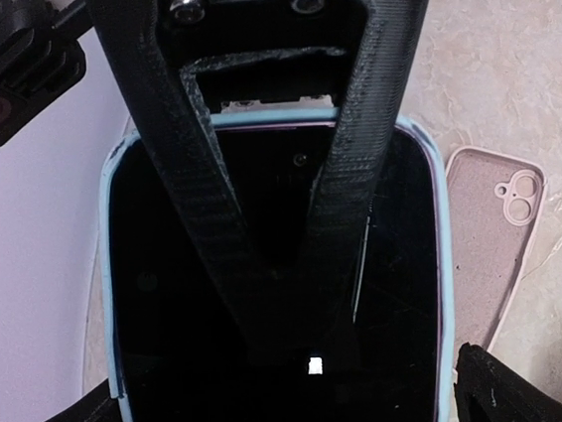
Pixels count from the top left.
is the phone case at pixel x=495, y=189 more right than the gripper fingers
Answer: yes
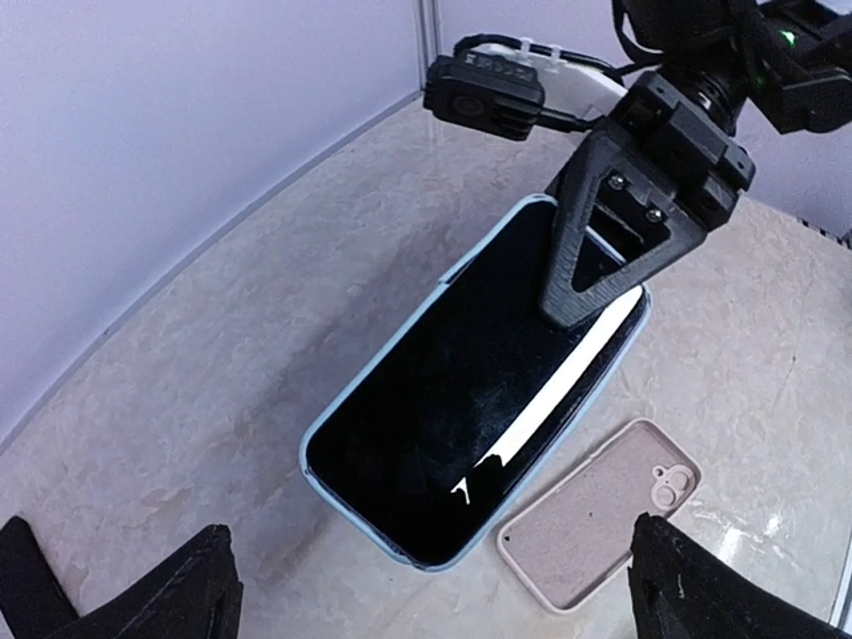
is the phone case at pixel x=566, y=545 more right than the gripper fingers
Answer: yes
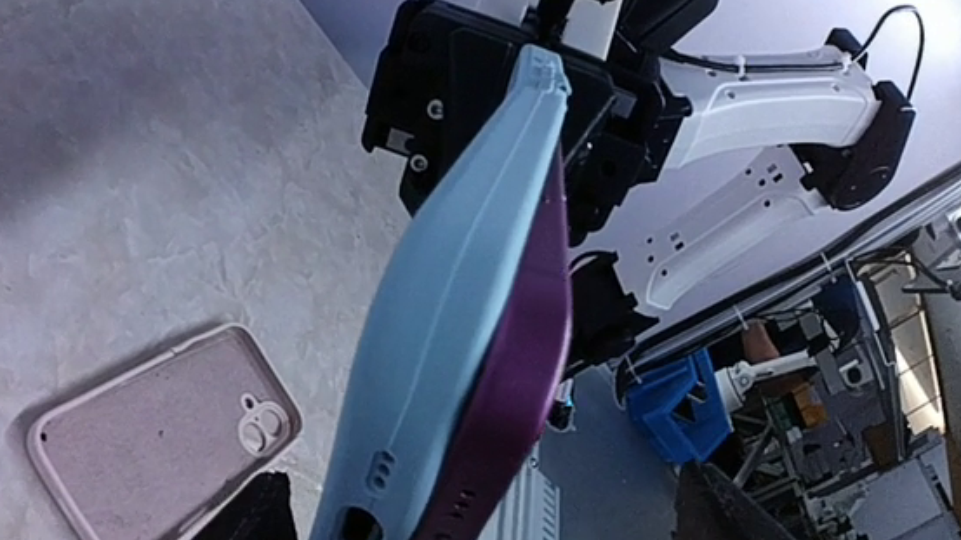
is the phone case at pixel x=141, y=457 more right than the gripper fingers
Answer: no
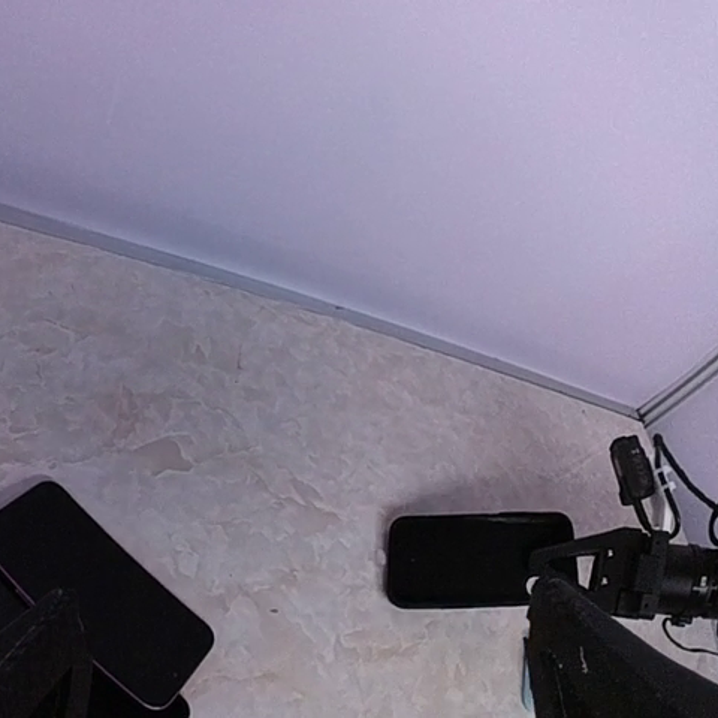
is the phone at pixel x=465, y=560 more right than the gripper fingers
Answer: yes
